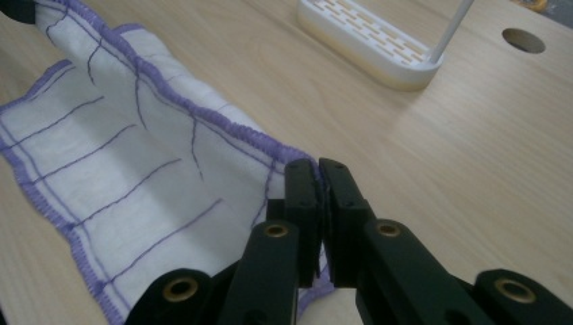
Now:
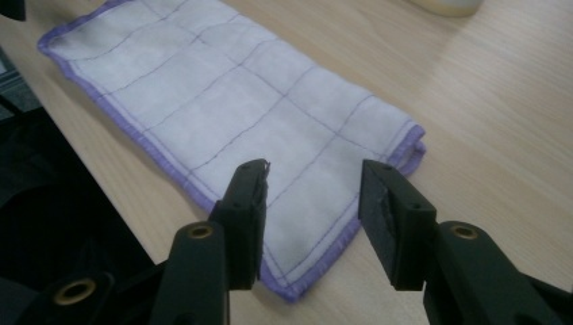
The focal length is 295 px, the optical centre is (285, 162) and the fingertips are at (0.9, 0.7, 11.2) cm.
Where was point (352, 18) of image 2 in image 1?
[302, 88]
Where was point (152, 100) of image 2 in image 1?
[88, 187]
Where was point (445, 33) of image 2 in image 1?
[394, 109]
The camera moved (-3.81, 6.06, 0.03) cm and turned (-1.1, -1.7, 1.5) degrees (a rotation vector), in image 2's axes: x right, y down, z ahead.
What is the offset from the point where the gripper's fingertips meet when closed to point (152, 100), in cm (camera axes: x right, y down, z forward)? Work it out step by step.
Match in image 1: (88, 187)
Lens distortion: small
Without the rotation = (88, 187) rotated by (1.1, 1.7, -1.5) degrees = (101, 186)
Disparity in y = 186 - 100 = 86 px
Pixels from centre = 186 - 162 = 24 px
Depth = (focal length · move down - pixels from centre · move ahead) / disparity = (295 · 6.06 - 24 · 0.03) / 86 = (1787.7 - 0.72) / 86 = 1786.98 / 86 = 20.8 cm
Right of the camera = (x - centre x) · depth / focal length = (152 - 285) · 20.8 / 295 = -9.4 cm
Down from the camera = (y - centre y) · depth / focal length = (100 - 162) · 20.8 / 295 = -4.4 cm
From the fingertips = (right, down, depth) - fingertips = (-9.4, -4.4, 20.8) - (0.9, 0.7, 11.2) = (-10.3, -5.1, 9.6) cm
Is that point where the fingertips would close? no
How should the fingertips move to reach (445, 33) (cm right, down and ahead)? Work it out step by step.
Match in image 1: (394, 109)
Lens distortion: small
Without the rotation = (394, 109) rotated by (1.1, 1.7, -1.5) degrees = (403, 99)
Disparity in y = 99 - 33 = 66 px
Pixels from centre = 99 - 162 = -63 px
Depth = (focal length · move down - pixels from centre · move ahead) / disparity = (295 · 6.06 - (-63) · 0.03) / 66 = (1787.7 - (-1.89)) / 66 = 1789.59 / 66 = 27.1 cm
Right of the camera ≈ 14.8 cm
Down from the camera ≈ -12.0 cm
From the fingertips = (right, down, depth) - fingertips = (14.8, -12.0, 27.1) - (0.9, 0.7, 11.2) = (13.9, -12.7, 15.9) cm
Is that point where the fingertips would close? no
